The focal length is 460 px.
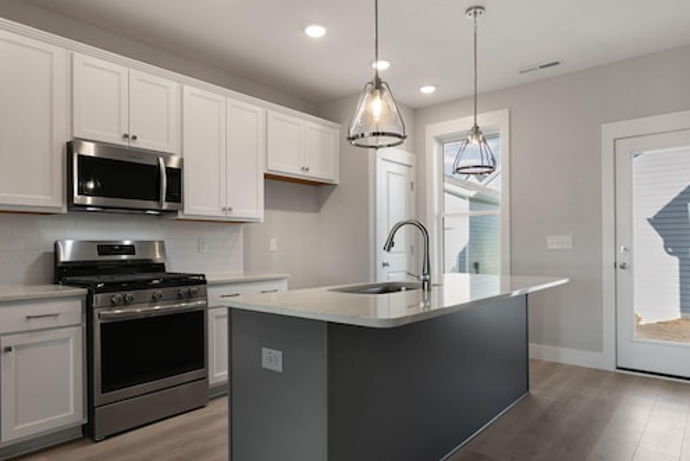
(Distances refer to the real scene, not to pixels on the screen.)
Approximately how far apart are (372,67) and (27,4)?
2.53 metres

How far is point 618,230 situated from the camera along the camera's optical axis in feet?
13.2

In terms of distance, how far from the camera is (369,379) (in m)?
1.90

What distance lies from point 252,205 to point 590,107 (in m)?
3.10

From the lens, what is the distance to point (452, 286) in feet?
8.43

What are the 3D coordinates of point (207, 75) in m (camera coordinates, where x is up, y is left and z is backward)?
(1.33, 1.18, -4.04)

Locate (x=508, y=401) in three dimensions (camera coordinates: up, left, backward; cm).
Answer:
(-116, -111, -313)

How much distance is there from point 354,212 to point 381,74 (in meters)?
1.34

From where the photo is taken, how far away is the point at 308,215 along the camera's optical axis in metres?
4.95

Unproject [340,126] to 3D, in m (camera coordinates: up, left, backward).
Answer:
(1.08, 0.05, -4.86)

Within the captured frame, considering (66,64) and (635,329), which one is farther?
(635,329)

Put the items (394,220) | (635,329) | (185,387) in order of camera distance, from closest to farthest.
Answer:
(185,387), (635,329), (394,220)

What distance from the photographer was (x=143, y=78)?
323 cm

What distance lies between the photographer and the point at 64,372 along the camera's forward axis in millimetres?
2577

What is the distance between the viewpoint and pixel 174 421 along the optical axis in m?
2.94

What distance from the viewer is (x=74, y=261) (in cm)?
304

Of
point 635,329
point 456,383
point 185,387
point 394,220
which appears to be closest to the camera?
point 456,383

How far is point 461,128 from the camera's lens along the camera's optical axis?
4.96 meters

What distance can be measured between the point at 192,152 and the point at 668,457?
139 inches

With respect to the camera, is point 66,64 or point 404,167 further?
point 404,167

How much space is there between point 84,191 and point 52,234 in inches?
16.8

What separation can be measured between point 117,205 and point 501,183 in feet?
11.4

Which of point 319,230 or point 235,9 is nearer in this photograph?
point 235,9
